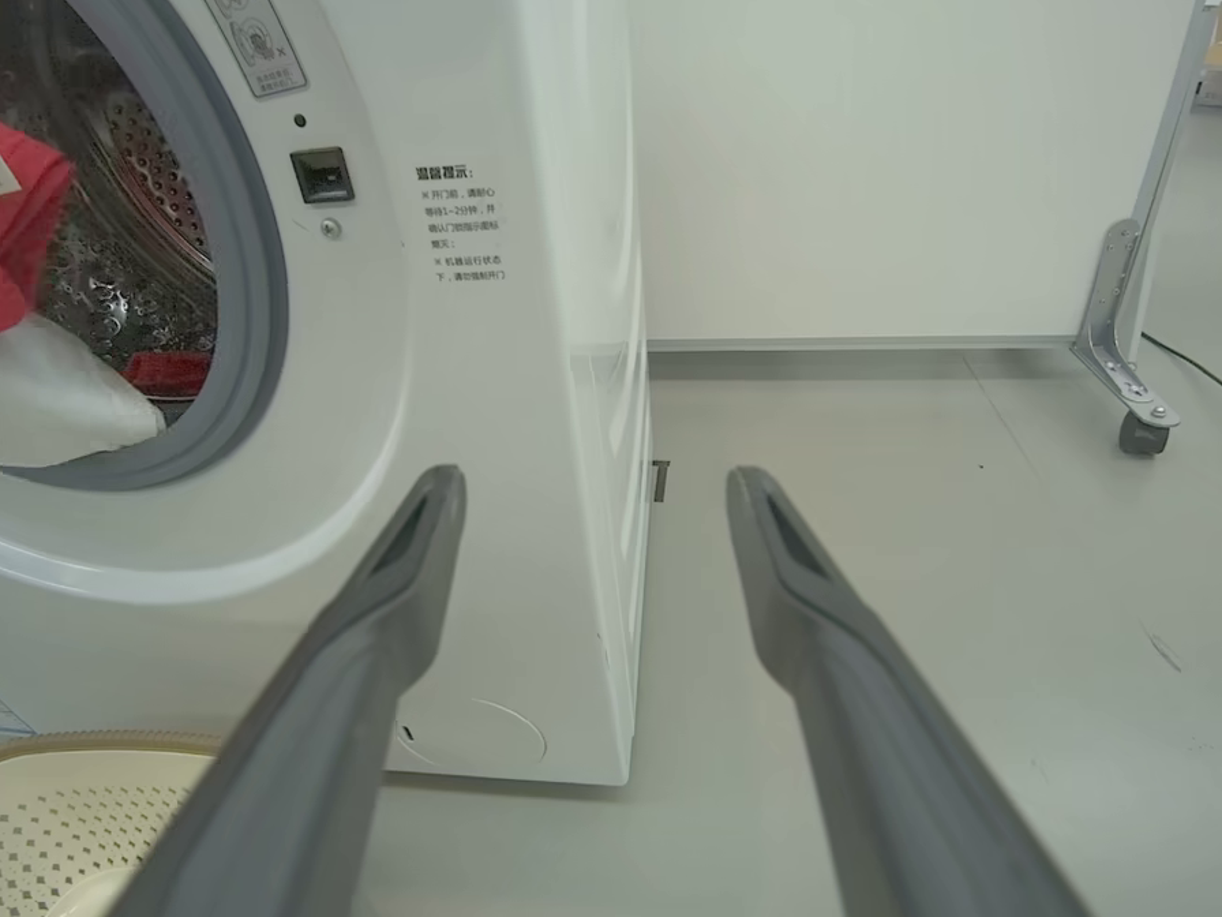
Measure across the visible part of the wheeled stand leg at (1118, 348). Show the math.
Real size ≈ 24.3 cm
Opposite edges: (1100, 258), (1140, 455)
Size in the image = √((1140 - 1100)² + (455 - 258)²) = 201 px
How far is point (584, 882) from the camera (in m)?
0.460
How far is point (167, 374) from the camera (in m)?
0.447
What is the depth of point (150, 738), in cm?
42.8
